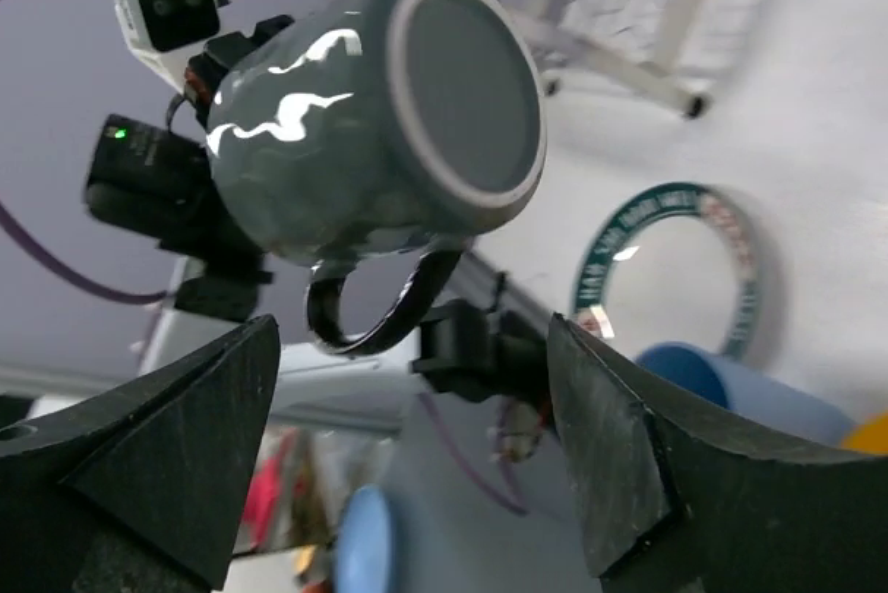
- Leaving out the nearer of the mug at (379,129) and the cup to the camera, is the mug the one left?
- No.
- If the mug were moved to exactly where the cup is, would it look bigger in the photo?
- No.
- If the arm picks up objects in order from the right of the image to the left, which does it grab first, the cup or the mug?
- The cup.
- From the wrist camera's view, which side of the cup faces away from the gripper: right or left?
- Right.
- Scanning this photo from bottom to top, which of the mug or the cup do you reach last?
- The mug.
